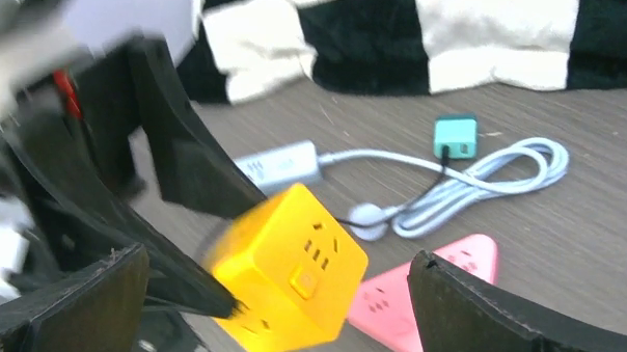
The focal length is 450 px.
Operator: Seen from the wrist camera, is moving the yellow cube socket adapter located at [285, 260] toward the teal charger located at [457, 125] a move to the right or to the left?
Robot: Right
Operator: To reach where the teal charger located at [457, 125] sits, must the yellow cube socket adapter located at [285, 260] move closer to the camera or farther from the camera?
Robot: Farther
Operator: Picture-wise, does getting the teal charger located at [457, 125] to the yellow cube socket adapter located at [285, 260] require moving it down or up?
Robot: Down
